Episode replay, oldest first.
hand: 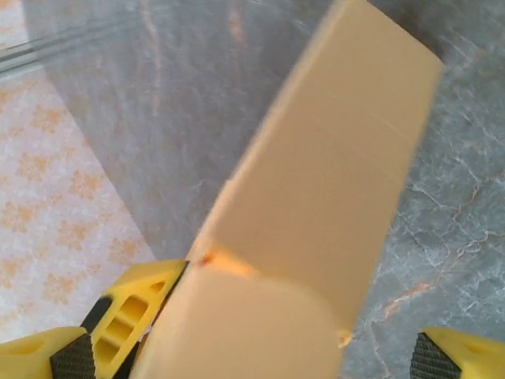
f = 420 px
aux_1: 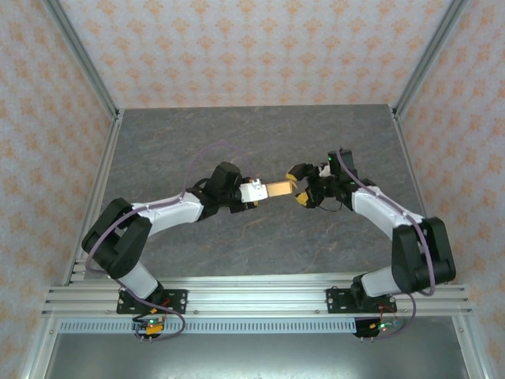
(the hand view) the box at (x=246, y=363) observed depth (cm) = 9.6
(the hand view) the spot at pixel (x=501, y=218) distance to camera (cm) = 15.7
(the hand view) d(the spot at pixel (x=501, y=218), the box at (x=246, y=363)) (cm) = 11.6
